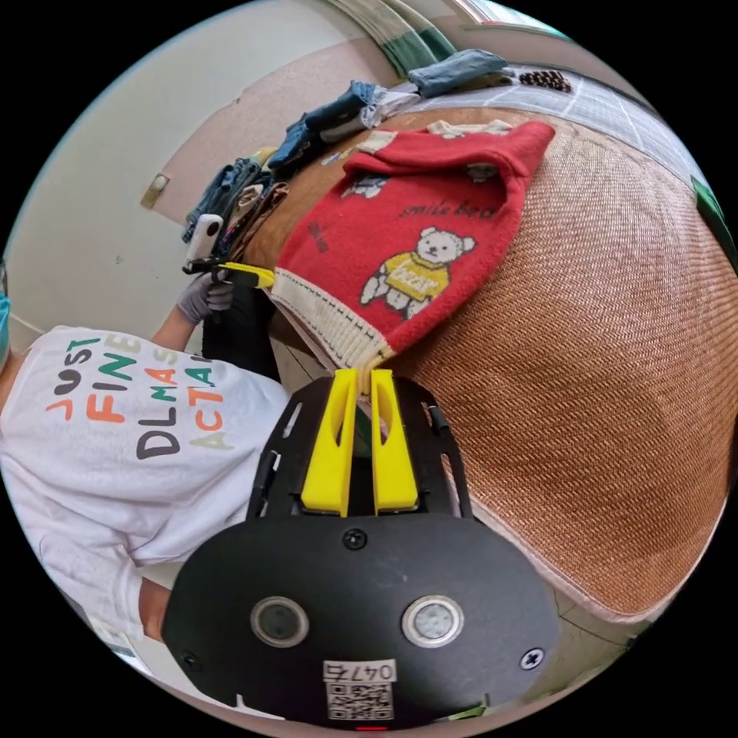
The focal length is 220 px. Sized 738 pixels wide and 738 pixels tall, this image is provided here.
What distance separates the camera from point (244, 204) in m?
0.57

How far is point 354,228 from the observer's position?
309mm

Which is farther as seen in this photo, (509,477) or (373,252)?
(373,252)

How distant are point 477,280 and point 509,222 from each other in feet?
0.30

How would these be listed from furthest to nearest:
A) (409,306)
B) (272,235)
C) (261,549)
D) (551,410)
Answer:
(272,235) > (409,306) > (551,410) > (261,549)

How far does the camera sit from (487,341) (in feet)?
0.62

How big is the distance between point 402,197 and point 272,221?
1.764ft

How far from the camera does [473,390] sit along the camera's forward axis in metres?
0.19

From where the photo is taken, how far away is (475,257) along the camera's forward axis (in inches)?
7.79

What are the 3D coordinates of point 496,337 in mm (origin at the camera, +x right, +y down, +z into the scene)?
(121, -37, 184)

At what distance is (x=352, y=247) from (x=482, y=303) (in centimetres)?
21.4

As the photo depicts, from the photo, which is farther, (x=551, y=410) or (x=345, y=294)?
(x=345, y=294)

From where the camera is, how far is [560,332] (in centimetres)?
15.0

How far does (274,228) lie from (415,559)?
2.487ft

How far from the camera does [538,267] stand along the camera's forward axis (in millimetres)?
170

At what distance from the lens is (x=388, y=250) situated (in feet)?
0.86

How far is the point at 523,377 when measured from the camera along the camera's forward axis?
16.8 centimetres

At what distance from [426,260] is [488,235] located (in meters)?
0.08

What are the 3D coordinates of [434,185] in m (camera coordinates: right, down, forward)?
(0.100, -0.293, 0.249)

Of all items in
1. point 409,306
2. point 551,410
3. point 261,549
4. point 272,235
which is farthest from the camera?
point 272,235

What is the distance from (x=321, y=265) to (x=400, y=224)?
0.14 meters

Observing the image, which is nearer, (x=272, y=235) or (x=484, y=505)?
(x=484, y=505)

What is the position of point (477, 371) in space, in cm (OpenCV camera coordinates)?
(10.2, -0.4, 19.0)
